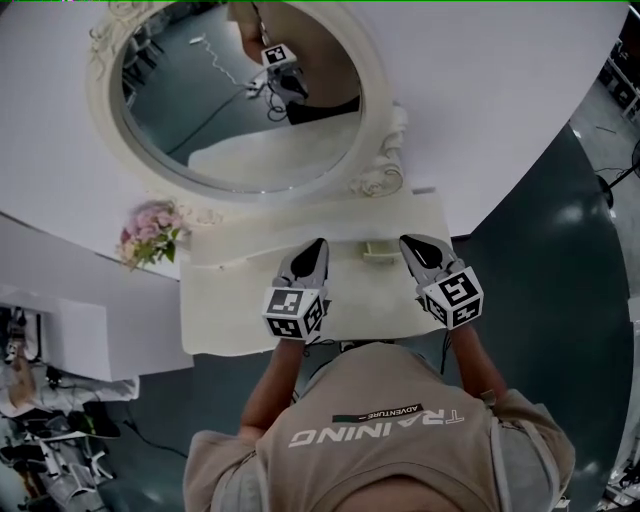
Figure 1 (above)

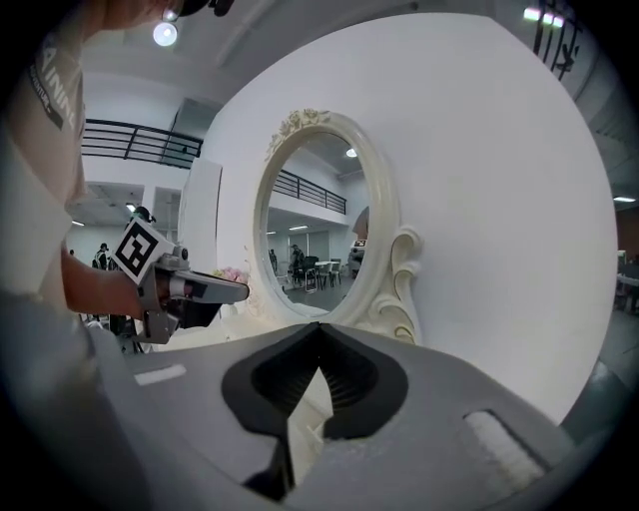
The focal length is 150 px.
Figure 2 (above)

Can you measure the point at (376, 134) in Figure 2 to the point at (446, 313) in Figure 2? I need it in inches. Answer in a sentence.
The distance from the point at (376, 134) in Figure 2 to the point at (446, 313) in Figure 2 is 15.1 inches.
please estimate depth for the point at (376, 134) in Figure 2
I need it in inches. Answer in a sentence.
By my estimate, the point at (376, 134) in Figure 2 is 10.6 inches from the camera.
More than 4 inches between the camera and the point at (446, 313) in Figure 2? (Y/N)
Y
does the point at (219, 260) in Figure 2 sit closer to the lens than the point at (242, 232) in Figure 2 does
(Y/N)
N
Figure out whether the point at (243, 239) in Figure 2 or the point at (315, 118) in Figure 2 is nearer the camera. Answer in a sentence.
Between the point at (315, 118) in Figure 2 and the point at (243, 239) in Figure 2, the lens is nearest to the point at (315, 118) in Figure 2.
